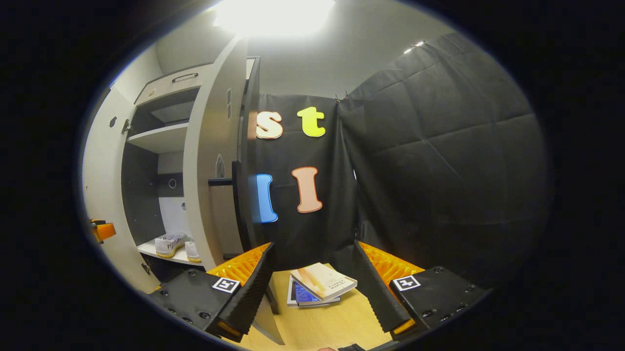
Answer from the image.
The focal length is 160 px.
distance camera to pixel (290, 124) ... 1050 mm.
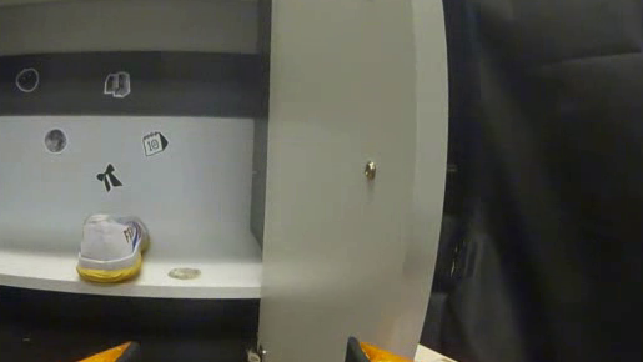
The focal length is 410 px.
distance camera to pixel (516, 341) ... 868 mm.
